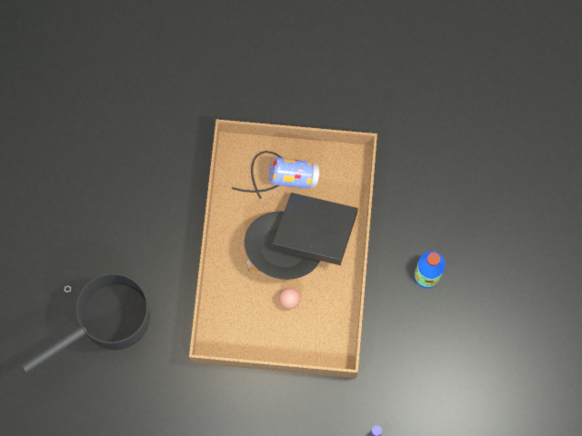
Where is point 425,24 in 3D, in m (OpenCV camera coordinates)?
(0.346, -0.501, 3.864)

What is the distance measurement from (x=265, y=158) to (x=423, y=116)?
41.6 cm

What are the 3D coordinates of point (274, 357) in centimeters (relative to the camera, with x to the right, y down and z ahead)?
(-4.1, 33.7, 361.3)

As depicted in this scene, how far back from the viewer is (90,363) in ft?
11.84

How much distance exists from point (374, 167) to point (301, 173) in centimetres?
17.9

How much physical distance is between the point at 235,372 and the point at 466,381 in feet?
1.83

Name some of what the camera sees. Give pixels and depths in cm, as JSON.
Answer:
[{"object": "jar", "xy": [293, 173], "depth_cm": 366.2}]

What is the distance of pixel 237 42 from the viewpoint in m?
3.85

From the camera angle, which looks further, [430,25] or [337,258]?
[430,25]

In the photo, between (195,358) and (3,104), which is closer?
(195,358)

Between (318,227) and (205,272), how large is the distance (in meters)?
0.30

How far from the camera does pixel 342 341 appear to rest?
362.5 centimetres

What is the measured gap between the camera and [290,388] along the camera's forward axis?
3.60 metres

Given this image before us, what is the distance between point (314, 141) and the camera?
3769 millimetres

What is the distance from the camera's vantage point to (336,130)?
3.70 metres

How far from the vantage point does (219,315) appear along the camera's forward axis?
364.1 centimetres

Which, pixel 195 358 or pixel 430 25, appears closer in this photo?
pixel 195 358

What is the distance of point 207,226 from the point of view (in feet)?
12.05
